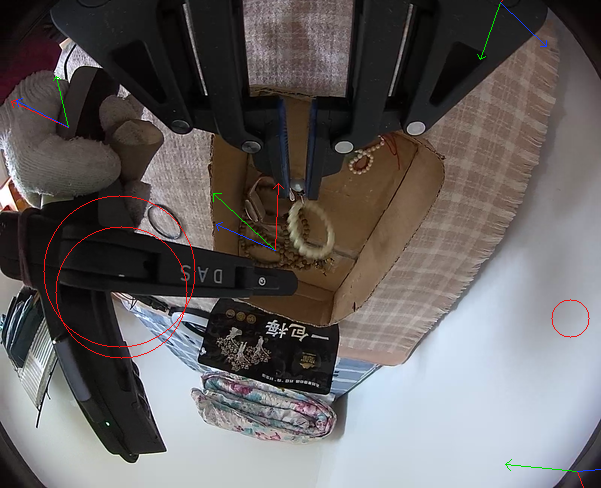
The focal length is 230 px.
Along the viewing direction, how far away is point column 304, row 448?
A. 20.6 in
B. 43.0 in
B
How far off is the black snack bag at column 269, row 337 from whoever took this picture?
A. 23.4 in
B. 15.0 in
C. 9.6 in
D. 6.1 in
B
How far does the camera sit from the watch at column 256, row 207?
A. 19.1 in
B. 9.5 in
B
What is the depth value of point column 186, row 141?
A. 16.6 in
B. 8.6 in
B
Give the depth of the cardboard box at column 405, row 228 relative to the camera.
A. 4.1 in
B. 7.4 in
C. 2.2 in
B
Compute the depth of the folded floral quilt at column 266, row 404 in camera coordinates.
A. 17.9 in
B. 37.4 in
B
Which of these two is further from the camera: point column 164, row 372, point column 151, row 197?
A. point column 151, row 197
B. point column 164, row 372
B
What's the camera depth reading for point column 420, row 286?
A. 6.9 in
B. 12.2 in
B
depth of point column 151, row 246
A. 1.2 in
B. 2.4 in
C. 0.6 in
B
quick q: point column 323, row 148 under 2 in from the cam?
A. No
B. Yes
A
